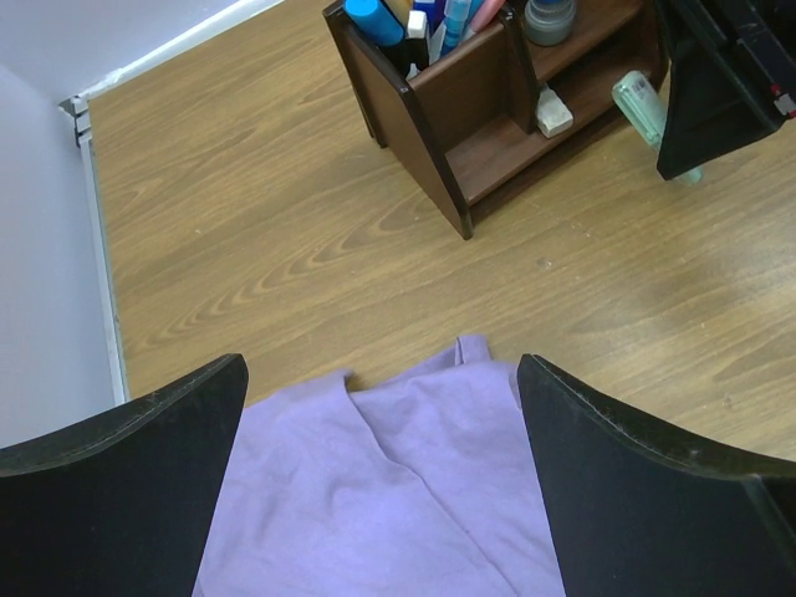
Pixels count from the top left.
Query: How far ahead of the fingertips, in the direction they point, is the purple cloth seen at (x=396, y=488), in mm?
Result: 34 mm
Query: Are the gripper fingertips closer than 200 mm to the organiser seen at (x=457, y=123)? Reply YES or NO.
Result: NO
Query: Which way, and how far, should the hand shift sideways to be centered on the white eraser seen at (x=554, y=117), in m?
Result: 0.114 m to the right
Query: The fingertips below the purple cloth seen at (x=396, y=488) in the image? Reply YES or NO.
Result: NO
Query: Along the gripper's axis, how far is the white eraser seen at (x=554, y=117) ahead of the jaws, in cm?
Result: 23.9 cm
